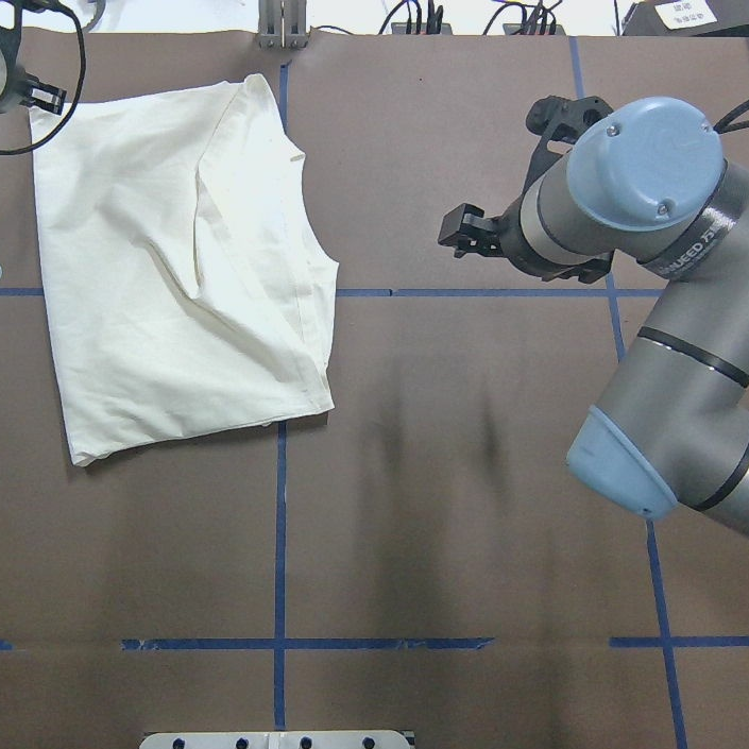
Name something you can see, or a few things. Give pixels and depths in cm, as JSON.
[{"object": "aluminium frame post", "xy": [282, 23], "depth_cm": 99.0}]
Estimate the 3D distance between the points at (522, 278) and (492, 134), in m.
0.215
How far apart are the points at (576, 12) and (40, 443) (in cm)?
106.1
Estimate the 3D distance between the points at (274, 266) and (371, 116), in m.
0.264
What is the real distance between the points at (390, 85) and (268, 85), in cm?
16.8
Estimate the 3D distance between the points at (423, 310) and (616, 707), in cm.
46.7
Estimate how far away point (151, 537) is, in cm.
79.3
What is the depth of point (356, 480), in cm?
81.7
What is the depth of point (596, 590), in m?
0.783
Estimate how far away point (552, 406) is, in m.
0.853
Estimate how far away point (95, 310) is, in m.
0.865
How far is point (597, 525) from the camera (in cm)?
79.9
